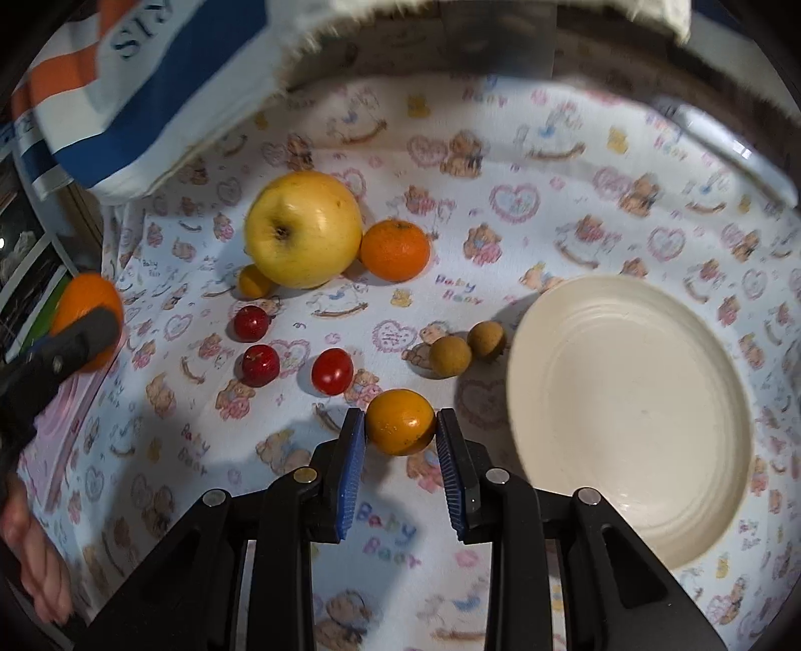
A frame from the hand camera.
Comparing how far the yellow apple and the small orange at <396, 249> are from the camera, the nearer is the yellow apple.
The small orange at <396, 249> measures 5 centimetres across.
